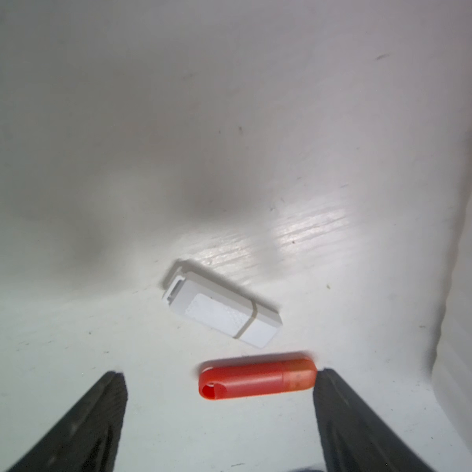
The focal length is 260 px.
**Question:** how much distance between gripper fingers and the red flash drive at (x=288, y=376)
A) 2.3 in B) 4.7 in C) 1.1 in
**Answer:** A

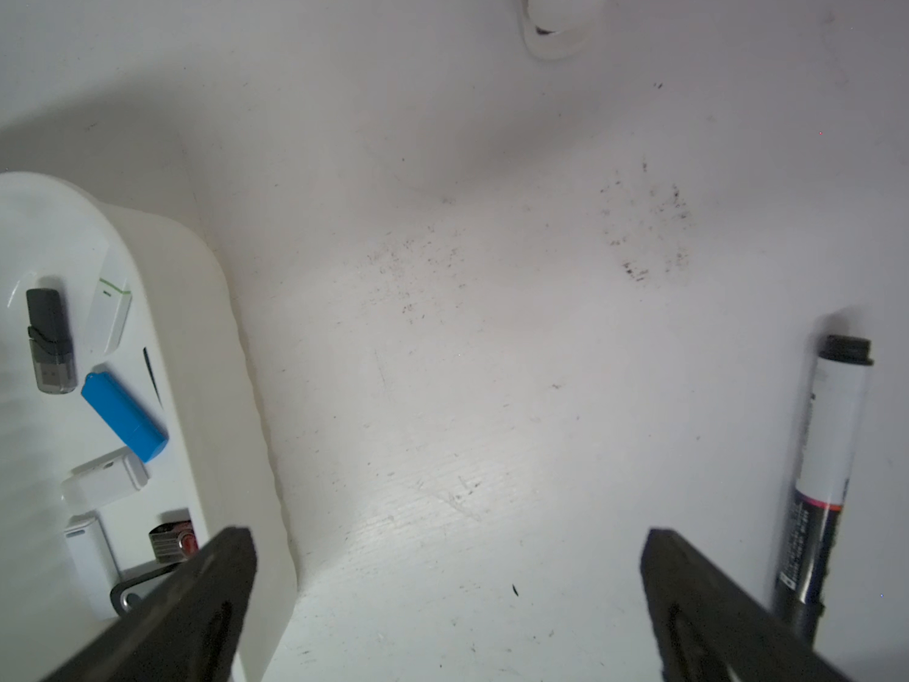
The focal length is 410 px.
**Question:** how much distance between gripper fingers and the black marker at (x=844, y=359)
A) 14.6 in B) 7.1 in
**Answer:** B

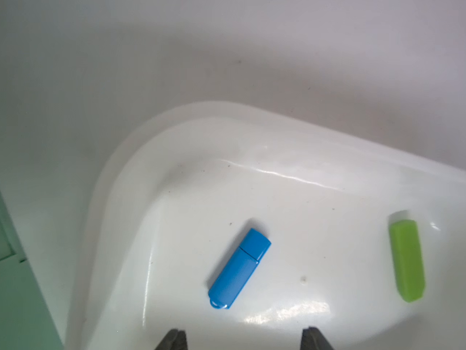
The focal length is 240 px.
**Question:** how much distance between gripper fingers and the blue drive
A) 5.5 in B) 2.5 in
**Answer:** B

